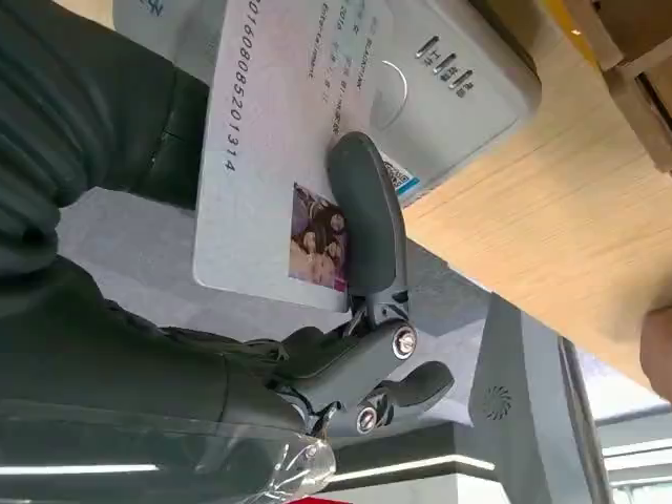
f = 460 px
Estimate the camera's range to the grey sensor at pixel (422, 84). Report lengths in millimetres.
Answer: 148 mm
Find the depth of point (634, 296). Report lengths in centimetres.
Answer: 29.0 cm
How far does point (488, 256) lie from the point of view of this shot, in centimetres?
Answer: 26.6 cm
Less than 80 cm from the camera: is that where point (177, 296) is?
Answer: nope
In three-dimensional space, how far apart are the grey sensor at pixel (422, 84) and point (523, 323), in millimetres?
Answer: 1247 mm
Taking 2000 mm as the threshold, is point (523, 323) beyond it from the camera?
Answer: nope
